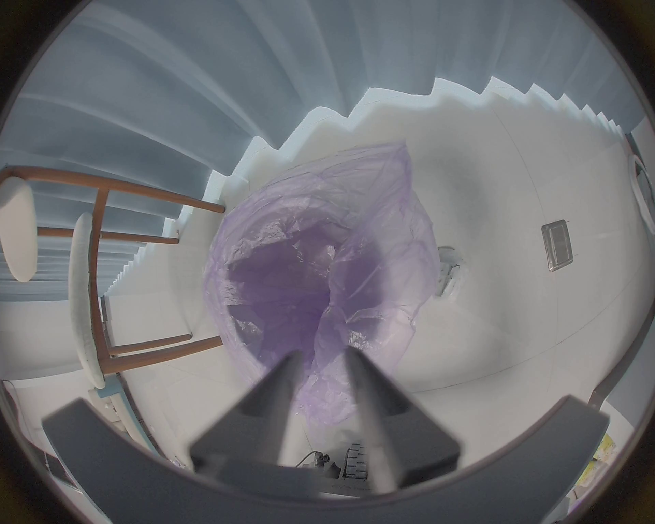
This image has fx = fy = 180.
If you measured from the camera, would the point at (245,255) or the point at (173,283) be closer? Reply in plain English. In the depth comparison of the point at (245,255) and the point at (173,283), the closer one is the point at (245,255).
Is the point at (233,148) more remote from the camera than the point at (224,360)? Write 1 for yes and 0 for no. 0
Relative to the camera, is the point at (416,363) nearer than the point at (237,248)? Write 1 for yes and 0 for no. 0
